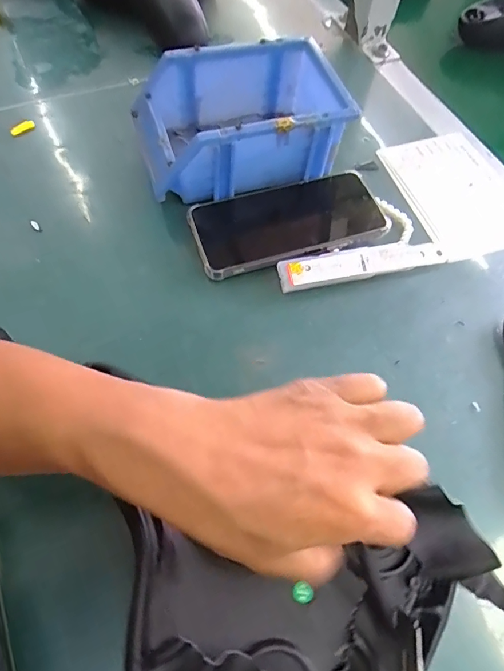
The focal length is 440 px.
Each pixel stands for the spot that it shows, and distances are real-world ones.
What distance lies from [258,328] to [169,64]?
10.10 inches

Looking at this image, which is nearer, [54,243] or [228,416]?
[228,416]

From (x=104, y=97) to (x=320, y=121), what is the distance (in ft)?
0.854

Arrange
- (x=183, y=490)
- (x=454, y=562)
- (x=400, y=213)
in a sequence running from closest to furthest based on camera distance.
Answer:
1. (x=183, y=490)
2. (x=454, y=562)
3. (x=400, y=213)

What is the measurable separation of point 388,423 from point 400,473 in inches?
0.86

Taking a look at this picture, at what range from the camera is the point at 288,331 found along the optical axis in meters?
0.359

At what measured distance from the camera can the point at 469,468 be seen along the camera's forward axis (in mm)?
315

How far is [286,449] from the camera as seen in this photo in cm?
17.9

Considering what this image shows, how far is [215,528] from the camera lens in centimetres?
17.2

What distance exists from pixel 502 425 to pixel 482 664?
15.0 centimetres

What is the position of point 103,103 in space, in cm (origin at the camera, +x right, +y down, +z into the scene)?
(-16.1, -25.2, 46.9)

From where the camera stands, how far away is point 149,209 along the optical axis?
387mm

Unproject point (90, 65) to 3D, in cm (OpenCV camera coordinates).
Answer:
(-19.1, -32.1, 51.3)

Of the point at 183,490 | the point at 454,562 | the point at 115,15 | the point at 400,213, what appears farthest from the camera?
the point at 115,15

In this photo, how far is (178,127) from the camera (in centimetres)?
45.1

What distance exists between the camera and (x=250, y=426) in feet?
0.613

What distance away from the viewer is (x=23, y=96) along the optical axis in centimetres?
46.7

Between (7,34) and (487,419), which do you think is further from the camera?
(7,34)

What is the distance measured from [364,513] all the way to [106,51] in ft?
1.966

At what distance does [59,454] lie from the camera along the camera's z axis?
0.183 m

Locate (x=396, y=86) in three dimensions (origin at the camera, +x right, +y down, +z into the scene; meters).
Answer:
(0.188, -0.325, 0.572)

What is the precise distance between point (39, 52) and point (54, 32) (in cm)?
4.4

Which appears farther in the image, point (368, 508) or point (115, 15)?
point (115, 15)
